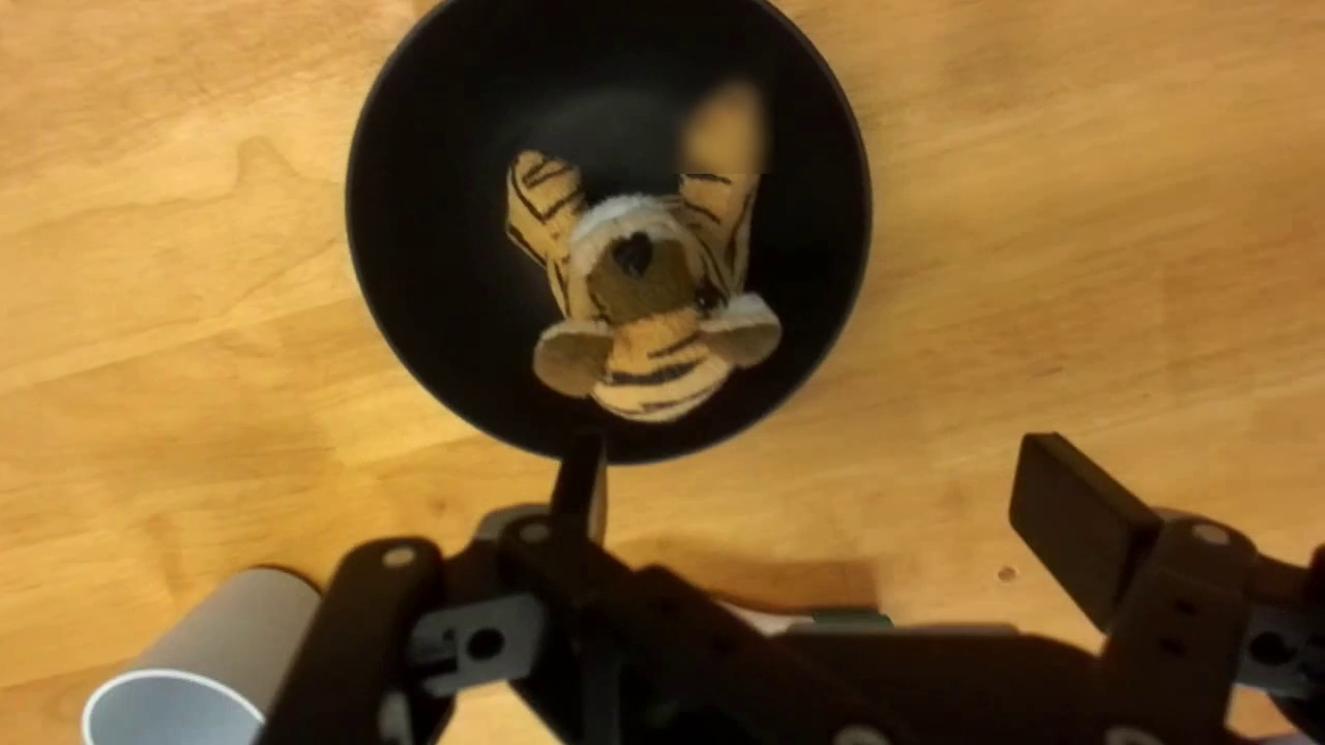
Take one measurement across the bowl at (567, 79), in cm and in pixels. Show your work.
Actual span: about 17.1 cm
Opposite edges: (349, 231), (871, 231)
Span in the image = 871 - 349 = 522 px
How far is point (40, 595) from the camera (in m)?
0.385
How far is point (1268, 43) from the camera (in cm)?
28.6
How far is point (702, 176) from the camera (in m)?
0.298
